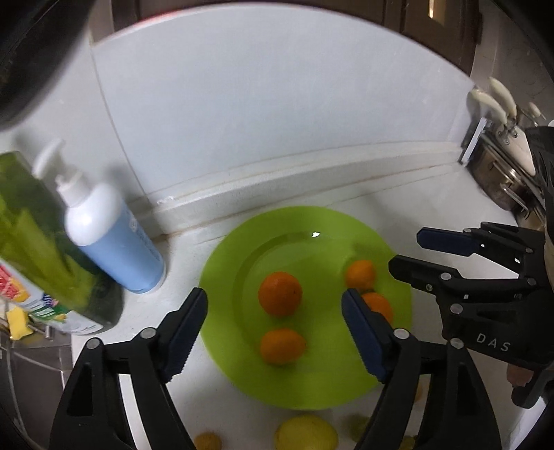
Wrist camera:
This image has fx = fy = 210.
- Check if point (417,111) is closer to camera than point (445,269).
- No.
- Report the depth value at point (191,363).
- 169 mm.
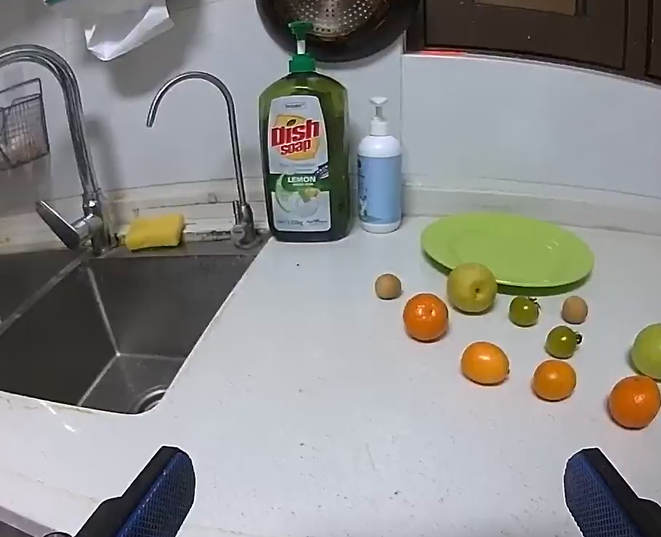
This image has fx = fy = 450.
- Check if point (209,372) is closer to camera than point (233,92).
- Yes.
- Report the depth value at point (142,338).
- 737 mm.
